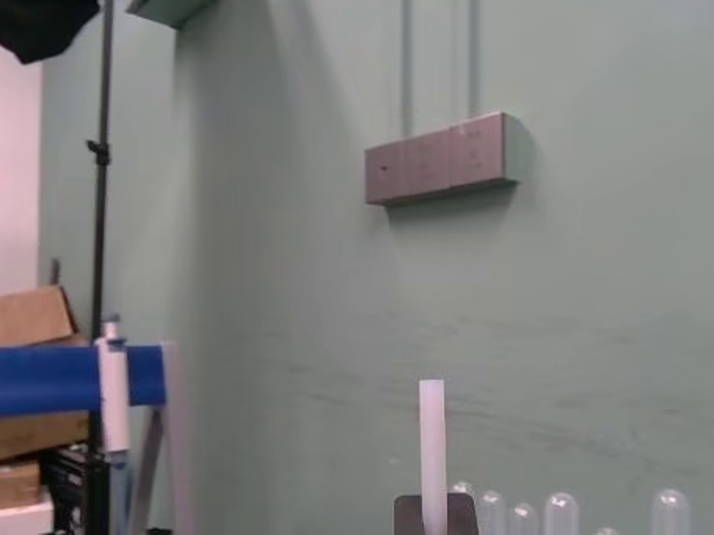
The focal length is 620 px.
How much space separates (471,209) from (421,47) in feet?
0.927

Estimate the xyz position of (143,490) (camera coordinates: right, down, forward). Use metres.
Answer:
(-0.265, 0.277, 0.771)

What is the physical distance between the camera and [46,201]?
8.345 ft

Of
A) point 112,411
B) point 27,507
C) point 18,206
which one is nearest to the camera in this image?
point 112,411

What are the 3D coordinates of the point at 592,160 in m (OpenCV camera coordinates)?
(0.283, -0.128, 0.730)

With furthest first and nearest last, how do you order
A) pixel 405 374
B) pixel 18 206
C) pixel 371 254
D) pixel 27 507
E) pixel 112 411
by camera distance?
pixel 18 206
pixel 27 507
pixel 371 254
pixel 405 374
pixel 112 411

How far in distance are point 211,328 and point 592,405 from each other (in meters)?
0.932

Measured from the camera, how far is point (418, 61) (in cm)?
96.7

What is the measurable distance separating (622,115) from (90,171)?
1922mm

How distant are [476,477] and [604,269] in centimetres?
33.4

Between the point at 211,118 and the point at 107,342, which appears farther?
the point at 211,118

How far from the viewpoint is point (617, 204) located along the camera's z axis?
0.701 meters

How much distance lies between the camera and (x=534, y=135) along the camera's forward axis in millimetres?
794

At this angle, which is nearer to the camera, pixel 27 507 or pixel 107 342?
pixel 107 342

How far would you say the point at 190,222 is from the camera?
1.528 meters

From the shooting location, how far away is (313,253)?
1.139 metres

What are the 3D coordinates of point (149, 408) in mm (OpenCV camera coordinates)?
(-246, 169, 744)

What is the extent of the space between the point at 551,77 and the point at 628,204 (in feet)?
0.664

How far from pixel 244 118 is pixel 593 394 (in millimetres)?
960

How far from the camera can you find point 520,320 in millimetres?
789

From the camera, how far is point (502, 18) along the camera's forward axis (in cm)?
84.6

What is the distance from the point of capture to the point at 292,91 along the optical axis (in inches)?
48.33

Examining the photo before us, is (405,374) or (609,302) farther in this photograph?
(405,374)
